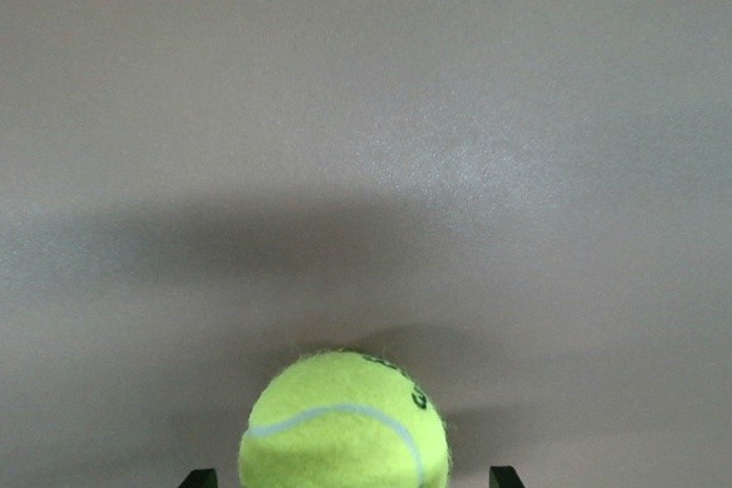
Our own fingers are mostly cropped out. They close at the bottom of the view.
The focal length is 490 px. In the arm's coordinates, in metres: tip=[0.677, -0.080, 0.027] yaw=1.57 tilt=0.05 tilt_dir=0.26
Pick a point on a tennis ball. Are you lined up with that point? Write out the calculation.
Tennis ball: at (345, 453)
Going straight down, the gripper lands at: (354, 478)
Error right in the image ~ -0.001 m
Error up in the image ~ 0.023 m
Image right, in the arm's axes = (cos(yaw), sin(yaw)) = (cos(1.57), sin(1.57)) = (0.001, 1.000)
Image up, in the arm's axes = (-sin(yaw), cos(yaw)) = (-1.000, 0.001)
Move = error right * image right + error up * image up = -0.001 * (0.001, 1.000) + 0.023 * (-1.000, 0.001) = (-0.023, -0.001) m
Target = tip + move = (0.677, -0.080) + (-0.023, -0.001) = (0.654, -0.081) m
Distance to move = sqrt((-0.023)**2 + (-0.001)**2) = 0.023 m
Lined up (within 0.02 m)? 0.023 >= 0.02, so no
